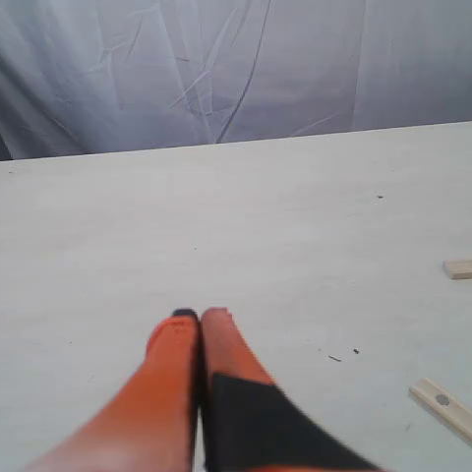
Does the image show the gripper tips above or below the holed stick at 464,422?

above

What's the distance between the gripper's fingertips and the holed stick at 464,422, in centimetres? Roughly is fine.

approx. 25 centimetres

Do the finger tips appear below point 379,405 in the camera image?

no

